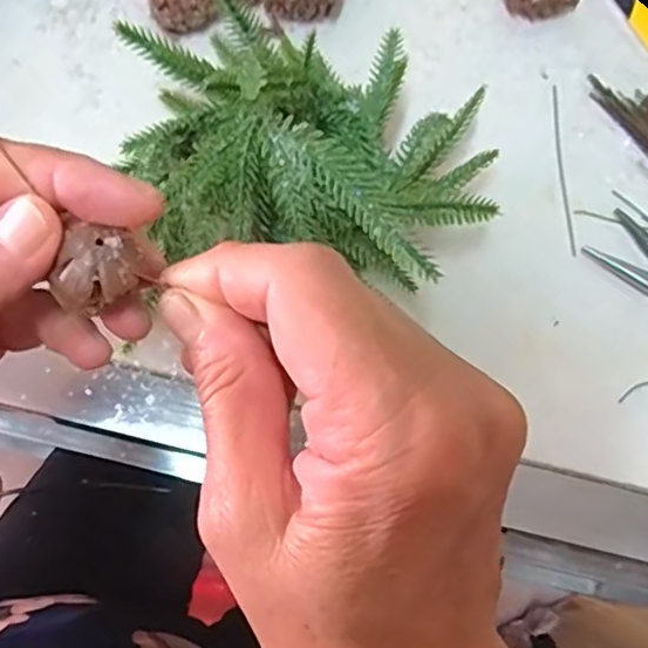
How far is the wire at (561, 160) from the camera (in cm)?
32.8
